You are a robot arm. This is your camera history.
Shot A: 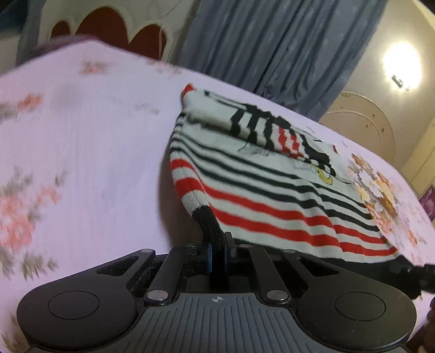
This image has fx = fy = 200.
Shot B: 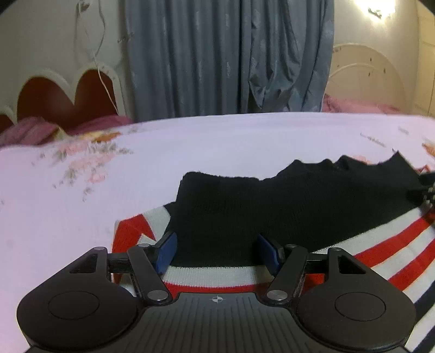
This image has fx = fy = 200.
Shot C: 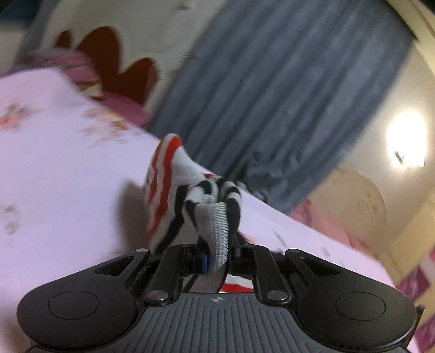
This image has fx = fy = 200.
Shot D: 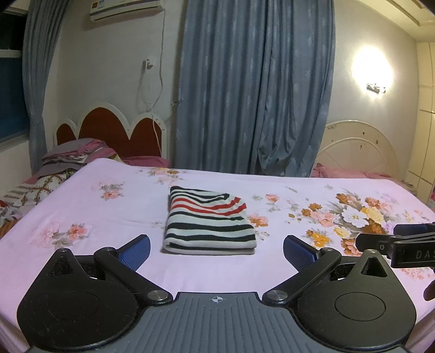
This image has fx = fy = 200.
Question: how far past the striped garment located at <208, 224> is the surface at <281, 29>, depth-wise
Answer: around 93.6 cm

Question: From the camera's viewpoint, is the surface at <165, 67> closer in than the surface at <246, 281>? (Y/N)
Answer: N

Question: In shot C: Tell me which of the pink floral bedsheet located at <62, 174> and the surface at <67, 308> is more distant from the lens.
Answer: the pink floral bedsheet located at <62, 174>

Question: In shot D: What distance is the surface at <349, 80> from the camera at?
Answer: around 169.4 cm

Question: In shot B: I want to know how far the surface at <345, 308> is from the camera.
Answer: around 4.8 cm

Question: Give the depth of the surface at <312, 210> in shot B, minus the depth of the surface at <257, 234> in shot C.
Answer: -29.4 cm

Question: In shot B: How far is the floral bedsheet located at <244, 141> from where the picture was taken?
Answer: around 29.8 cm

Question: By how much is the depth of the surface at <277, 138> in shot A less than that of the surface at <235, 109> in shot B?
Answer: 97.7 cm

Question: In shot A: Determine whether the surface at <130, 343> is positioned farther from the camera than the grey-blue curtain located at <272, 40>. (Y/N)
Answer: N

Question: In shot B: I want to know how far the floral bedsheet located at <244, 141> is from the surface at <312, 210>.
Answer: around 16.6 cm

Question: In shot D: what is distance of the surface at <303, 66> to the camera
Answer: around 156.9 cm

